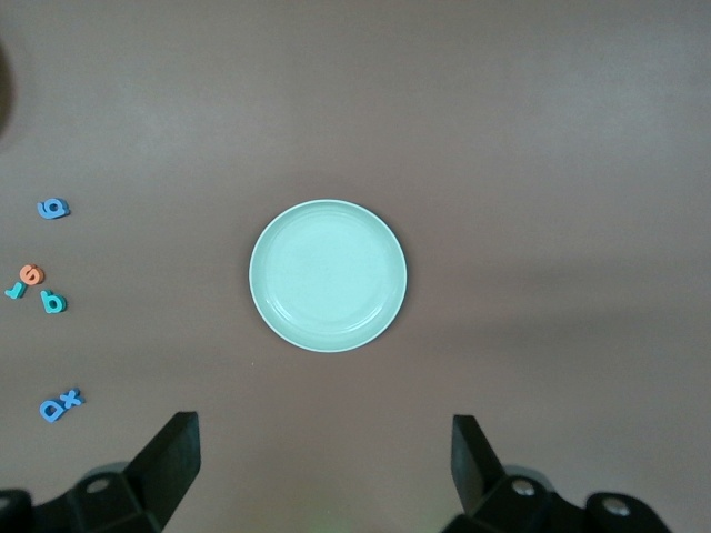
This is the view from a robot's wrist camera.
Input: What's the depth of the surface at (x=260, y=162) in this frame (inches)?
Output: 21.2 inches
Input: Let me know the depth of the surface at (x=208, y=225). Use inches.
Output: 21.9 inches
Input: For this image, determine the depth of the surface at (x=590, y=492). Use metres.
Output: 0.632 metres
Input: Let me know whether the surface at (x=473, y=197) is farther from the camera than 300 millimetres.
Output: yes
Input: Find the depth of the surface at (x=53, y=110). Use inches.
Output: 20.8 inches
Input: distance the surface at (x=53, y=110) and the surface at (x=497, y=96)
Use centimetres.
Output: 54.7 centimetres
